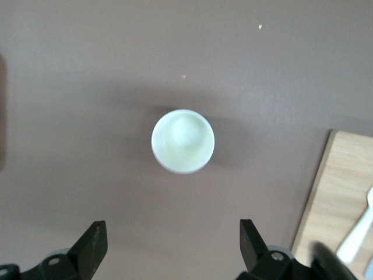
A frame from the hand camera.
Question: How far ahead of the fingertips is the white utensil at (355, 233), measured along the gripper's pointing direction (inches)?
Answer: 6.0 in

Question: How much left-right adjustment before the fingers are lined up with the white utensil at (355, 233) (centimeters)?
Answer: 26.0 cm to the right

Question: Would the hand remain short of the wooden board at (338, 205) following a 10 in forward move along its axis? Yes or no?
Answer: No

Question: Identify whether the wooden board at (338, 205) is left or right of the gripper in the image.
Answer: Right

